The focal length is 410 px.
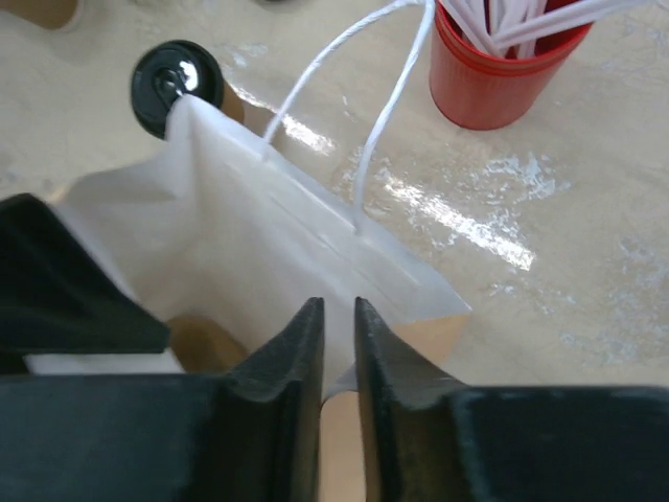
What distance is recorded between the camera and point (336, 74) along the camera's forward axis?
1.405 feet

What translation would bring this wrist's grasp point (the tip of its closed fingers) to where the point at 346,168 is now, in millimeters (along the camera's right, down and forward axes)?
(5, -110, 279)

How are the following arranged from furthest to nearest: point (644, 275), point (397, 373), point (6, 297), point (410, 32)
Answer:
point (410, 32) → point (644, 275) → point (6, 297) → point (397, 373)

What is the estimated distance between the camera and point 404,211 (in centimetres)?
41.7

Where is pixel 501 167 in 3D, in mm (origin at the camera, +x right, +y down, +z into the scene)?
(154, -87, 399)

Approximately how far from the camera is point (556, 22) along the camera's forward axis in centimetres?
25.9

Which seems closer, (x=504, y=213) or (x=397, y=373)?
(x=397, y=373)

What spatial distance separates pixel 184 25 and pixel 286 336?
1.582ft

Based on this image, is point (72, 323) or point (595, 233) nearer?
point (72, 323)

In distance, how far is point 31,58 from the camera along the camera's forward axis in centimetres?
49.7

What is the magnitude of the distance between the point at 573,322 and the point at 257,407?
41.7cm

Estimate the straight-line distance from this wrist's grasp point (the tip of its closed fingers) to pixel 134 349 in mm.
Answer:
87

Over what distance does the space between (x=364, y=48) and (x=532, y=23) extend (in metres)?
0.190

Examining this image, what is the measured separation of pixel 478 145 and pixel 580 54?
125 millimetres

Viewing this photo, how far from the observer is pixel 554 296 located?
0.391m

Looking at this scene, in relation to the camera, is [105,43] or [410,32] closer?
[410,32]

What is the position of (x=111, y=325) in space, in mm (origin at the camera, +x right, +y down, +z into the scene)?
(-88, 26, 155)

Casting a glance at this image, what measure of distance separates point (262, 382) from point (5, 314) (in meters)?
0.099

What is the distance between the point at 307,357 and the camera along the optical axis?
3.56 inches

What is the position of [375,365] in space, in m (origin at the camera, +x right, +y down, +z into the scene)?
(0.007, 0.022, 0.086)

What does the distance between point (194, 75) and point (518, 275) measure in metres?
0.346

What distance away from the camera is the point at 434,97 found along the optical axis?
1.317 ft

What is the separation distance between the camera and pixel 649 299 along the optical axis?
37.6 cm

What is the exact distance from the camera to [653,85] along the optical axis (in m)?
0.373

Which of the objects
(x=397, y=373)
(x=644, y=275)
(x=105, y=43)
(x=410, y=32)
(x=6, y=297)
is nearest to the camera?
(x=397, y=373)

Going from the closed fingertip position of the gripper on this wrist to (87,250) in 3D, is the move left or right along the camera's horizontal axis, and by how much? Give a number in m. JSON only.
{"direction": "left", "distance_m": 0.104}

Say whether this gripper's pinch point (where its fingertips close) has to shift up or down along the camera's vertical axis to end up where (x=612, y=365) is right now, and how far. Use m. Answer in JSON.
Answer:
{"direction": "down", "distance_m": 0.084}
